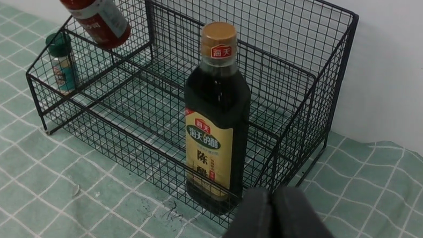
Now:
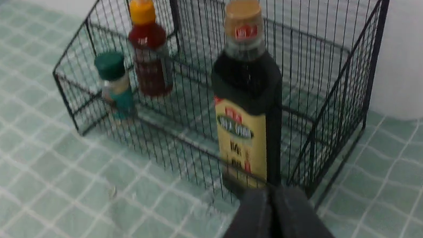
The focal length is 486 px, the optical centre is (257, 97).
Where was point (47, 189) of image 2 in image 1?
[10, 183]
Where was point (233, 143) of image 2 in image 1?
[200, 152]
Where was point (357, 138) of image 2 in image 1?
[318, 156]
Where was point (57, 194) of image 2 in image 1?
[20, 188]
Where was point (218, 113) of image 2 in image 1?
[187, 123]
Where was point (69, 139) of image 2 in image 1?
[36, 137]
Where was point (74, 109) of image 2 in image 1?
[43, 109]
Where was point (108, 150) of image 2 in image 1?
[75, 150]
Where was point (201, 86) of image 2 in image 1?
[172, 96]
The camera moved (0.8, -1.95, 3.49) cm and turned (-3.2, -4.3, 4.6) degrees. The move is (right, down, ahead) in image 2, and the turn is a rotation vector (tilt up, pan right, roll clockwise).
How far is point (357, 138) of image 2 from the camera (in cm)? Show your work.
In image 1: (318, 156)
Lens distortion: small
With the camera's turn undone = (318, 156) rotated by (3.2, 4.3, -4.6) degrees = (359, 123)
Parallax in y = 123 - 138 = -15 px
Pixels from centre = 123 - 97 = 26 px
Depth = (focal length * move down - pixels from centre * move ahead) / parallax = (486 * (-1.95) - 26 * 3.49) / (-15) = (-947.7 - 90.74) / (-15) = -1038.44 / (-15) = 69.2 cm
